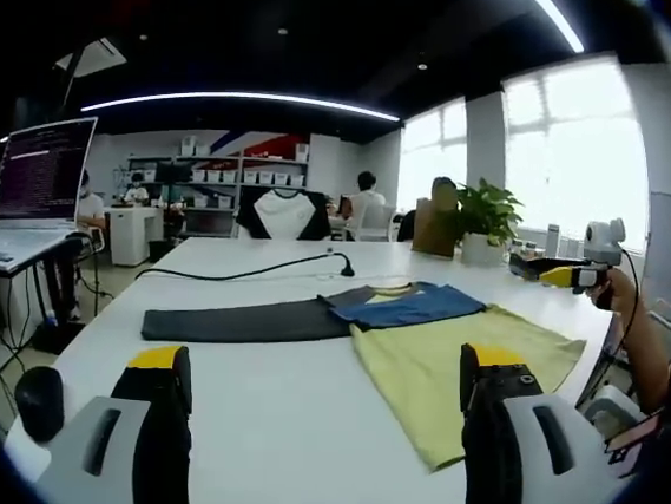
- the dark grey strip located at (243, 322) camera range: 1.1 feet
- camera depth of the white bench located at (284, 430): 0.6 feet
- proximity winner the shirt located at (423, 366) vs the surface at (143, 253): the shirt located at (423, 366)
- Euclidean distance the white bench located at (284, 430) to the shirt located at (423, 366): 0.6 feet
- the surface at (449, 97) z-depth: 9.5 feet
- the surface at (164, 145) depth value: 13.6 feet
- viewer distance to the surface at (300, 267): 2.3 feet
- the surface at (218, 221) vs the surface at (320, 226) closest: the surface at (320, 226)
